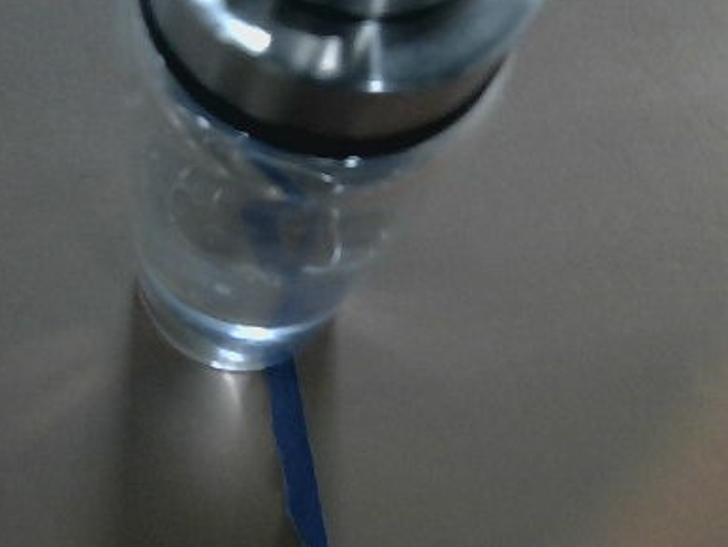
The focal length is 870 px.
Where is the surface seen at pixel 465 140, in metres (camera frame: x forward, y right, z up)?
(0.290, 0.033, 0.044)

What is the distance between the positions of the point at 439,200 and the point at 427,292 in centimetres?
3.1

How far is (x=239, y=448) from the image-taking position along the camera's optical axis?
247mm

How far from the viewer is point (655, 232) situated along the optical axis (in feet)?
0.980

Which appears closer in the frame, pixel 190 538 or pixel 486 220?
pixel 190 538

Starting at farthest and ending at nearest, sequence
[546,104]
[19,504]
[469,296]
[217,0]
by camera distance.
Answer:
1. [546,104]
2. [469,296]
3. [19,504]
4. [217,0]

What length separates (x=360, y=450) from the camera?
25.5 cm

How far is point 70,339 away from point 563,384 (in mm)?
150

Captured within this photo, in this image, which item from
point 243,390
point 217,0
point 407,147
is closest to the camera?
point 217,0

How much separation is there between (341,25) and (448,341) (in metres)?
0.176

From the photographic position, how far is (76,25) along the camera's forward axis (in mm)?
267

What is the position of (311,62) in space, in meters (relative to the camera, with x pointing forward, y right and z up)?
(0.105, -0.006, 0.026)

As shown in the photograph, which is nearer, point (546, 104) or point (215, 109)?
point (215, 109)

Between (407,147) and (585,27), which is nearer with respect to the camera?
(407,147)

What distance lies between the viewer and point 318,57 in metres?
0.105

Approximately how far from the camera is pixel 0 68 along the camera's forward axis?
258 mm

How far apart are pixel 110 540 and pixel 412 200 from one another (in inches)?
5.37

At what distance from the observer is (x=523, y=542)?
260 mm

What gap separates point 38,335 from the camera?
241mm

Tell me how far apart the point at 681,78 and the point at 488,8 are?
23.1cm

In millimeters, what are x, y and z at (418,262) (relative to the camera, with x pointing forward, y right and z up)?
(275, 17, 4)

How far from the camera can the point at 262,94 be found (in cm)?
11.0

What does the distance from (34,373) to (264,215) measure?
11.5 cm
